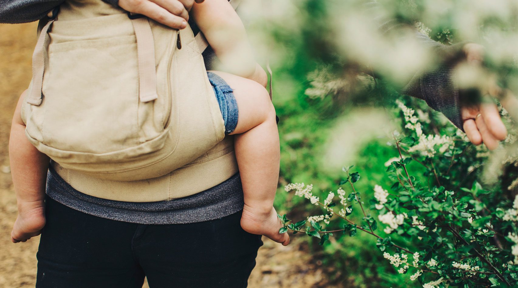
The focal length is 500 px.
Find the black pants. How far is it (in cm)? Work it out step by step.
Pixel: (142, 252)
Edges: (39, 249), (255, 256)
Apparent size = √((255 − 39)² + (256 − 249)²) = 216 px
Actual size ≈ 38.0 cm
Distance from the camera = focal length × actual size / apparent size = 500 × 38.0 / 216 = 88.0 cm
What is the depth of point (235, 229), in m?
0.90
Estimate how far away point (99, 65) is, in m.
0.72
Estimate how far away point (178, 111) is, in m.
0.75
